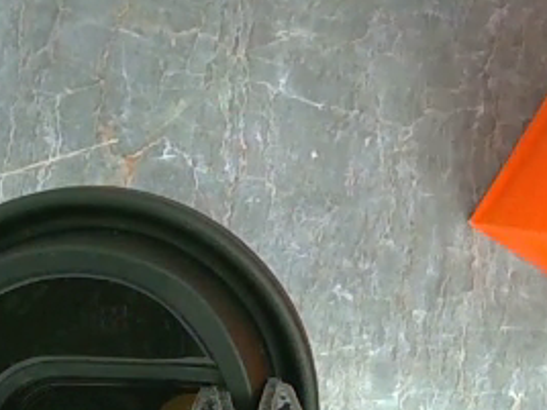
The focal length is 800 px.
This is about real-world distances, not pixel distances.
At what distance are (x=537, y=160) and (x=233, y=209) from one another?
139 millimetres

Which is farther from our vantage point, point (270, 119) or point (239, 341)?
point (270, 119)

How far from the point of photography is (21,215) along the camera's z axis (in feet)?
0.485

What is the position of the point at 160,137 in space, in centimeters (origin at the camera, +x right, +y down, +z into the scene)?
(-5.3, -3.1, 37.8)

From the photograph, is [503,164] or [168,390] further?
[503,164]

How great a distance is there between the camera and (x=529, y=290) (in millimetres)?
395

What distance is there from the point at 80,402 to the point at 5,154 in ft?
0.818

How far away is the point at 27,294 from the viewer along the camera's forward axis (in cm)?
14.2

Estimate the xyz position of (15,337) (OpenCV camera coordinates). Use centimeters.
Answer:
(-4.7, 2.4, 14.2)

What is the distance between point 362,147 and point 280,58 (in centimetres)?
5.7

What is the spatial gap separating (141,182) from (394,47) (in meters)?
0.135

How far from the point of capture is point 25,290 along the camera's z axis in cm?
14.2

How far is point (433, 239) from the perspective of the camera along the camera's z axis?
39.1 centimetres

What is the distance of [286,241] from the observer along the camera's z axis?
0.384 meters

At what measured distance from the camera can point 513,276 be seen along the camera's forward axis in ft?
1.294

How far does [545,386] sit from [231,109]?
0.680ft

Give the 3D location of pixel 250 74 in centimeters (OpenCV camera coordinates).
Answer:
(-1.1, -6.0, 38.2)

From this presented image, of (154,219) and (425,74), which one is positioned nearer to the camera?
(154,219)

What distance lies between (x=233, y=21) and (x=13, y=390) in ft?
0.885

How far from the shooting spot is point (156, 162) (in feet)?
1.241

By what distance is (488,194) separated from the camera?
389mm
